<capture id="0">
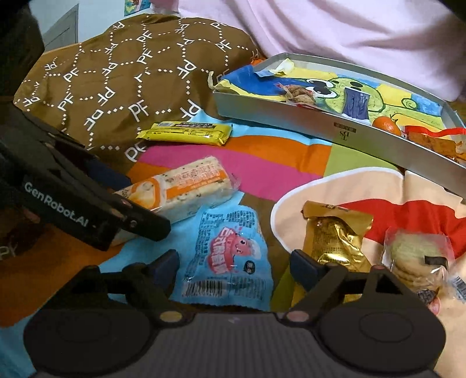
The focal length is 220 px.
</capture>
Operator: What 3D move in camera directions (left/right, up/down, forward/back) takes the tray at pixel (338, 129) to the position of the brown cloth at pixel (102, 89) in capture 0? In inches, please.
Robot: 12.4 to the left, then 4.3 up, then 3.2 forward
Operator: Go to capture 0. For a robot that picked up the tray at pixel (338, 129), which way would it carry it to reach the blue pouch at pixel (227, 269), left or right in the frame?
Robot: left
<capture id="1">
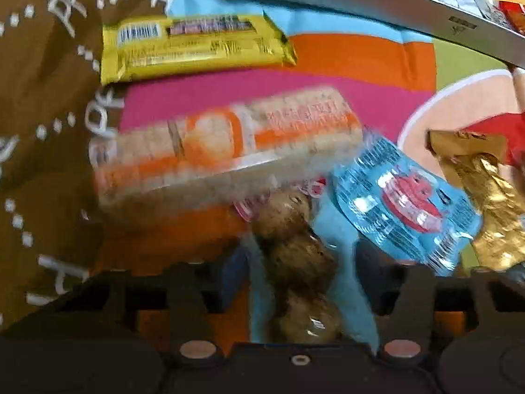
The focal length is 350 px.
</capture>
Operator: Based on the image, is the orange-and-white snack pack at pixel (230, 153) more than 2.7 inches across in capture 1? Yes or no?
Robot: No
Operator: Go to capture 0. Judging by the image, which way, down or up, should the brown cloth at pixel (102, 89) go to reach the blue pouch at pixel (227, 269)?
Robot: down
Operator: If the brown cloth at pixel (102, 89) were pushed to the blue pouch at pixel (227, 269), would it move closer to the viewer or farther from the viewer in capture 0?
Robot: closer
